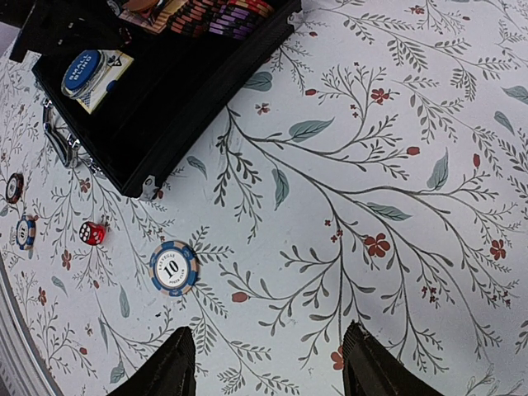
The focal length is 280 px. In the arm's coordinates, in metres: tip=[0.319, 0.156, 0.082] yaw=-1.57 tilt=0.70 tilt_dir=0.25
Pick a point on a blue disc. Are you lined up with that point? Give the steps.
Blue disc: pixel (81, 70)
Going straight down, the gripper lands at: (294, 307)
Offset right in the picture ≈ -0.188 m
Offset up in the picture ≈ 0.202 m
Picture right, in the arm's axes = (cos(yaw), sin(yaw)) = (cos(-1.57), sin(-1.57)) = (0.001, -1.000)
Picture up, in the arm's axes = (-sin(yaw), cos(yaw)) = (1.000, 0.001)
Move = offset right × picture right + offset up × picture up = -0.188 × (0.001, -1.000) + 0.202 × (1.000, 0.001) = (0.202, 0.188) m
New position = tip + move = (0.319, 0.156) + (0.202, 0.188) = (0.521, 0.344) m
Length of the move = √(0.202² + 0.188²) = 0.276 m
Lined up (within 0.02 m)? 0.276 ≥ 0.02, so no
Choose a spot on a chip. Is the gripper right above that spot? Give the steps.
Chip: pixel (173, 267)
Going straight down, the gripper lands at: (294, 307)
Offset right in the picture ≈ -0.084 m
Offset up in the picture ≈ 0.026 m
Picture right, in the arm's axes = (cos(yaw), sin(yaw)) = (cos(-1.57), sin(-1.57)) = (0.001, -1.000)
Picture up, in the arm's axes = (-sin(yaw), cos(yaw)) = (1.000, 0.001)
Move = offset right × picture right + offset up × picture up = -0.084 × (0.001, -1.000) + 0.026 × (1.000, 0.001) = (0.026, 0.084) m
New position = tip + move = (0.319, 0.156) + (0.026, 0.084) = (0.345, 0.240) m
Length of the move = √(0.026² + 0.084²) = 0.088 m
Lined up (within 0.02 m)? 0.088 ≥ 0.02, so no
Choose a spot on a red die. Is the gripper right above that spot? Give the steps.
Red die: pixel (92, 233)
Going straight down, the gripper lands at: (294, 307)
Offset right in the picture ≈ -0.159 m
Offset up in the picture ≈ 0.050 m
Picture right, in the arm's axes = (cos(yaw), sin(yaw)) = (cos(-1.57), sin(-1.57)) = (0.001, -1.000)
Picture up, in the arm's axes = (-sin(yaw), cos(yaw)) = (1.000, 0.001)
Move = offset right × picture right + offset up × picture up = -0.159 × (0.001, -1.000) + 0.050 × (1.000, 0.001) = (0.050, 0.159) m
New position = tip + move = (0.319, 0.156) + (0.050, 0.159) = (0.369, 0.315) m
Length of the move = √(0.050² + 0.159²) = 0.167 m
Lined up (within 0.02 m)? 0.167 ≥ 0.02, so no
